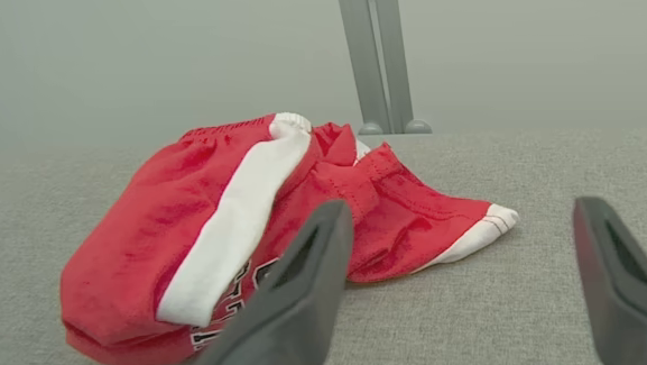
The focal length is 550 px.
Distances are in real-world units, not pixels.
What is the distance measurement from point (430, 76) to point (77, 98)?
56.6cm

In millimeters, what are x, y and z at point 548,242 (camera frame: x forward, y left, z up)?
(298, -126, -34)

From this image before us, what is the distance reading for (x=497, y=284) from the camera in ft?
0.912

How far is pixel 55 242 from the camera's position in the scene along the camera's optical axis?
417mm

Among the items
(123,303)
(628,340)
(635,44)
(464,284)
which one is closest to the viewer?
(628,340)

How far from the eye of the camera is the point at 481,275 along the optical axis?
28.7 cm

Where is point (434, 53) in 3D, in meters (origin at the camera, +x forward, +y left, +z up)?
(0.748, -0.151, 0.177)

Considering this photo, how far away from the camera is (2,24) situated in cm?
93.6

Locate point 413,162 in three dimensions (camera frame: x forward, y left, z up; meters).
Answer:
(0.420, -0.068, 0.015)

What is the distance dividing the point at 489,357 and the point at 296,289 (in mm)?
183

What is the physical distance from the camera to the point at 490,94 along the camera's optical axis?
753mm

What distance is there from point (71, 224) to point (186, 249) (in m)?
0.223

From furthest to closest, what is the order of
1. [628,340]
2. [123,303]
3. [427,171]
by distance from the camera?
[427,171] → [123,303] → [628,340]

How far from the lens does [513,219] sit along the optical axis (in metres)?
0.302

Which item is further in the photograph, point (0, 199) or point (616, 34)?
point (616, 34)

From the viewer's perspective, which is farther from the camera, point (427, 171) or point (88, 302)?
point (427, 171)

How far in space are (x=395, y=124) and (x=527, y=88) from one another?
202 mm

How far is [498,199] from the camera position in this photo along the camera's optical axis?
34.6 cm

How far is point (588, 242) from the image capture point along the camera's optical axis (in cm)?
9.0

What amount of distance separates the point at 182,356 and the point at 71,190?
27.3 cm

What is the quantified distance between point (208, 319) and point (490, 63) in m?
0.600

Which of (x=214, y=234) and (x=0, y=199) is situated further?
(x=0, y=199)

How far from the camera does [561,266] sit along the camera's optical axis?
27.9cm
